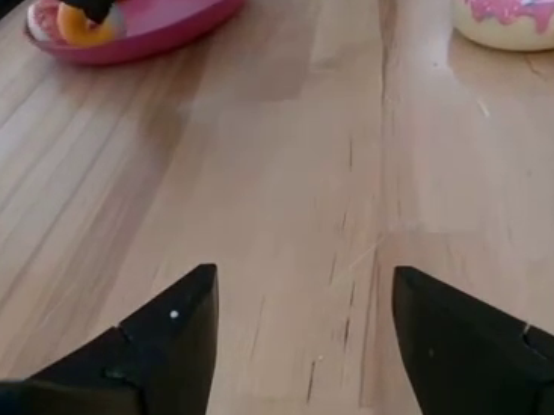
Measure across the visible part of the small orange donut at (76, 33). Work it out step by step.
Real size ≈ 4.5 cm
Edges: (58, 24), (124, 24)
Size in the image = 124 − 58 = 66 px
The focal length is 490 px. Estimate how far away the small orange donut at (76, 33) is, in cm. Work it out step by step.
Distance = focal length × real size ÷ size in the image = 490 × 4.5 ÷ 66 = 33.4 cm
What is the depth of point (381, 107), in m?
0.262
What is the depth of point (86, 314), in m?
0.202
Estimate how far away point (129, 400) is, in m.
0.056
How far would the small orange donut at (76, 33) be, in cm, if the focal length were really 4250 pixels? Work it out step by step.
Distance = focal length × real size ÷ size in the image = 4250 × 4.5 ÷ 66 = 289.8 cm
